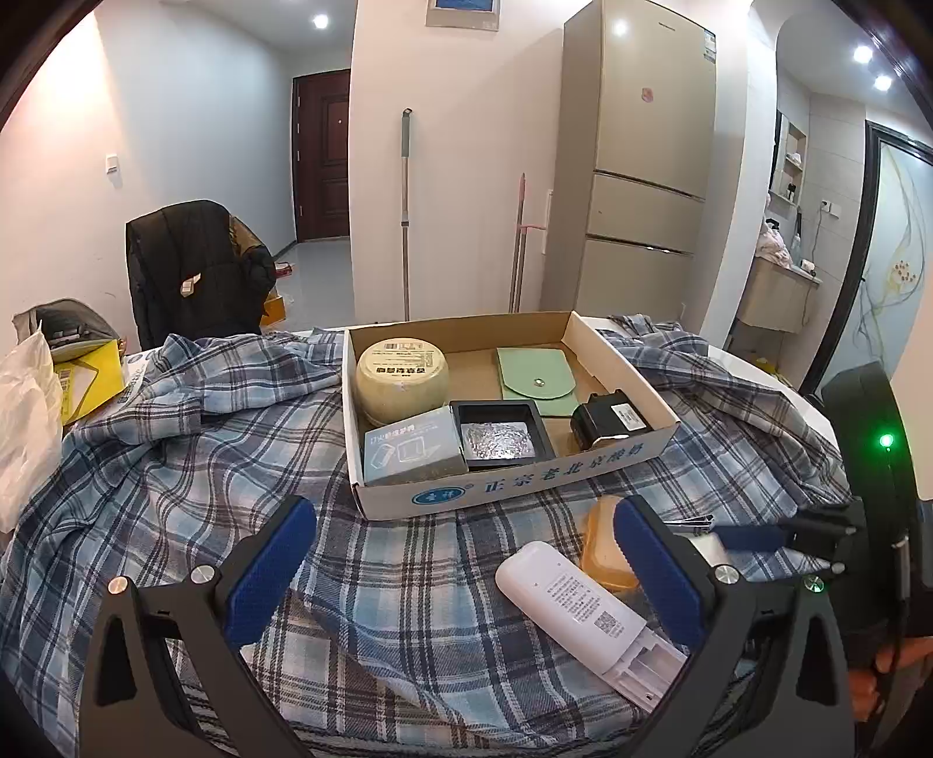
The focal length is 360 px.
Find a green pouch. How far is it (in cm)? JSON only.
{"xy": [536, 375], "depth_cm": 33.6}
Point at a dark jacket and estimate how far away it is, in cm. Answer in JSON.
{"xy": [176, 243], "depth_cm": 93.0}
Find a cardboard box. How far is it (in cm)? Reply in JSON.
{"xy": [467, 340], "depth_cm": 36.3}
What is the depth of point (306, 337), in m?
0.38
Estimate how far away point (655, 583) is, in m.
0.07
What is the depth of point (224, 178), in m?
1.96
